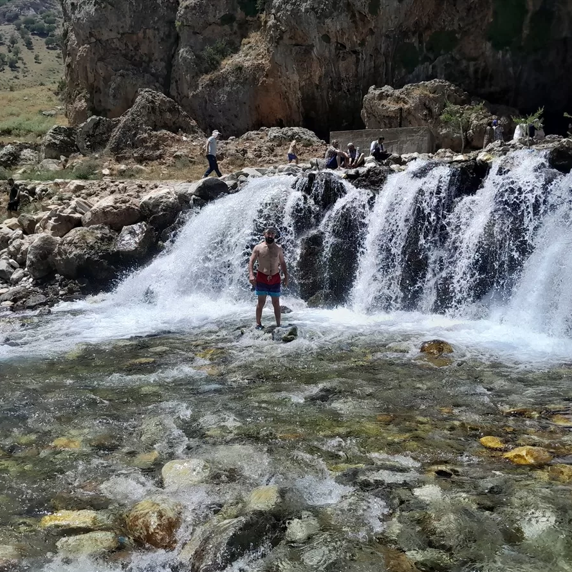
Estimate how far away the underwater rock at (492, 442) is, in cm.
463.3
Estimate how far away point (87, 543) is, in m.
3.475
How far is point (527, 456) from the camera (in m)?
4.324
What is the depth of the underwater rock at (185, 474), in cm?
426.2
